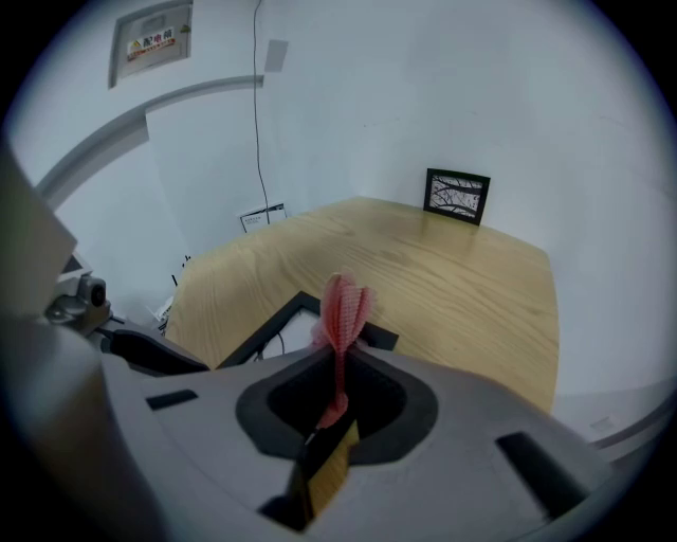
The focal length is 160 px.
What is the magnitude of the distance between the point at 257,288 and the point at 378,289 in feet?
0.52

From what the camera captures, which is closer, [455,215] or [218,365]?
[218,365]

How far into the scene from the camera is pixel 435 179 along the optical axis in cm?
31.9

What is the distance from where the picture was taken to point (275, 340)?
0.13 metres

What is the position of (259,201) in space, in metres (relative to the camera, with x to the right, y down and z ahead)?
(-0.478, -0.396, 0.859)

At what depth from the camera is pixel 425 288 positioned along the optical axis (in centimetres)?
17.0

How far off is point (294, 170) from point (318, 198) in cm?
27.9

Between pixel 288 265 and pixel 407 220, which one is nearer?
pixel 288 265

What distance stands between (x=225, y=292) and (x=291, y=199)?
883mm

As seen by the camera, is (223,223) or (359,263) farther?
(223,223)

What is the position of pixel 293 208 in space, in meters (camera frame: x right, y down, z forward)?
(-0.293, -0.381, 0.963)

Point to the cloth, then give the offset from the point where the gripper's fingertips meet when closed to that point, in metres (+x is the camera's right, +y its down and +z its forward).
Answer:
(344, 308), offset (0.010, -0.026, -0.004)

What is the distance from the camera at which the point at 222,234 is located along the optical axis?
0.81 metres

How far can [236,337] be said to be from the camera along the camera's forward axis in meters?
0.14

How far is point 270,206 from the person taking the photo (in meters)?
0.91

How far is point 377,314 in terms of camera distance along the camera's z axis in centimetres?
15.2

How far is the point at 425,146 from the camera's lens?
0.30 m

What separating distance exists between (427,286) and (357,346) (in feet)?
0.40
